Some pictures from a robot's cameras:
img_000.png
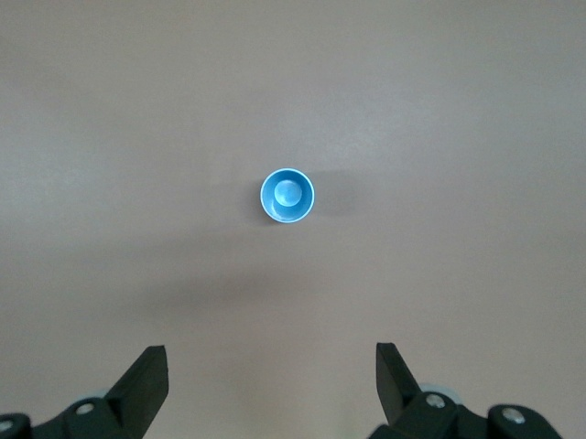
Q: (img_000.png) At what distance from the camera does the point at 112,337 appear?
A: About 25.6 inches.
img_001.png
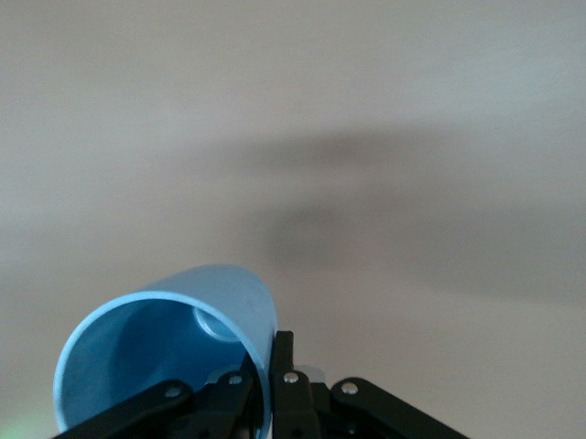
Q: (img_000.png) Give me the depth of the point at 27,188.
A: About 24.4 inches from the camera.
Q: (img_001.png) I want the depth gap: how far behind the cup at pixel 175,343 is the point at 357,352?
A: Roughly 6.2 inches.
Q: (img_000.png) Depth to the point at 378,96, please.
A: 23.3 inches.
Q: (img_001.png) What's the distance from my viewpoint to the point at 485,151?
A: 10.5 inches.
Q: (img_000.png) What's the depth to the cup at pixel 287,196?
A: It's 23.1 inches away.
